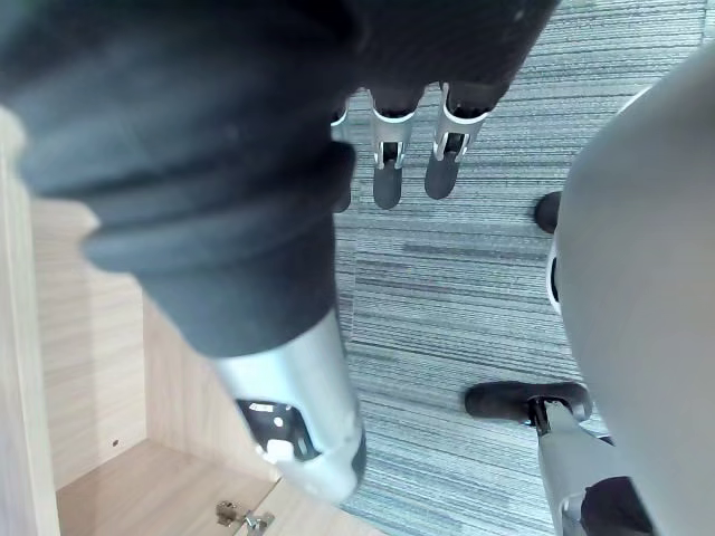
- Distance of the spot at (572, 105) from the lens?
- Its depth is about 49cm.
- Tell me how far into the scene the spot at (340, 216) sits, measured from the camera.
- I'd say 66cm.
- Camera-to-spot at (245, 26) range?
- Roughly 4cm from the viewpoint.
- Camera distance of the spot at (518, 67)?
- Maybe 7cm.
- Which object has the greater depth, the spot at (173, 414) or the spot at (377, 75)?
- My answer is the spot at (173, 414).
